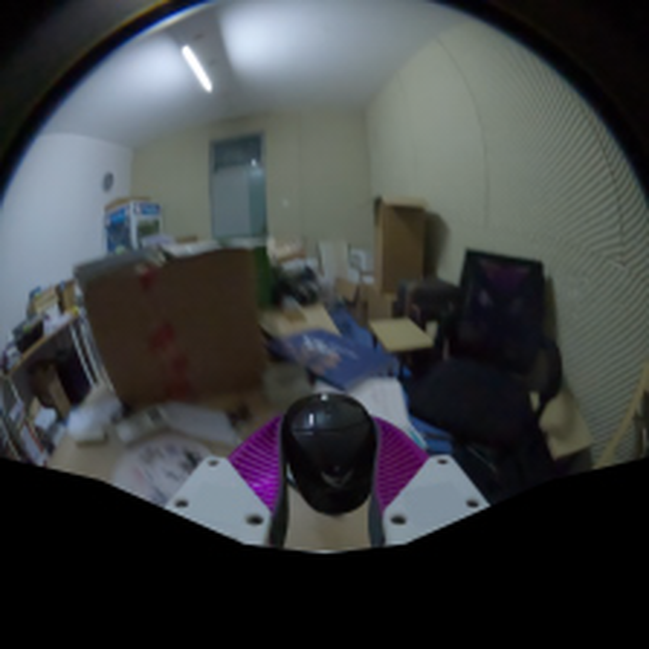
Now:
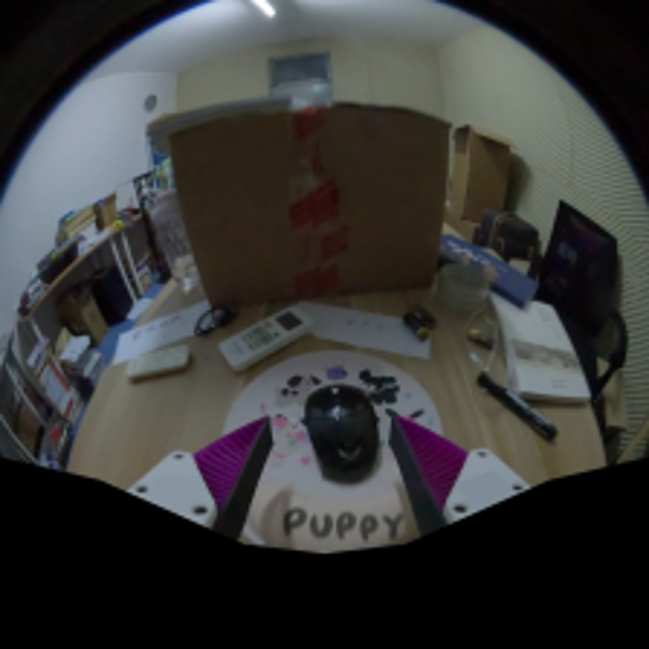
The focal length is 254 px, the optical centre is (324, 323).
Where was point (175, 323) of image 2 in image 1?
[99, 410]
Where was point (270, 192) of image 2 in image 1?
[135, 330]
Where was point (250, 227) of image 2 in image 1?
[129, 352]
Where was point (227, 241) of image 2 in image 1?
[119, 361]
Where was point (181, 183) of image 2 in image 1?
[90, 320]
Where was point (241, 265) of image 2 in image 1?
[130, 376]
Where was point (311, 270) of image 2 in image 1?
[170, 380]
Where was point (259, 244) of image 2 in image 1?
[136, 363]
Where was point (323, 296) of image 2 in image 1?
[184, 398]
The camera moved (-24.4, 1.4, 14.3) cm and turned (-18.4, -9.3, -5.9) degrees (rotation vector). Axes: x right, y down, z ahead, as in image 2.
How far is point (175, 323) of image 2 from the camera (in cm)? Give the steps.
Same point in image 1: (99, 410)
Lens distortion: too large to triangulate
Estimated depth: about 40.6 cm
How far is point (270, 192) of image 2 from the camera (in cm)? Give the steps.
Same point in image 1: (135, 330)
Lens distortion: too large to triangulate
Estimated depth: about 31.0 cm
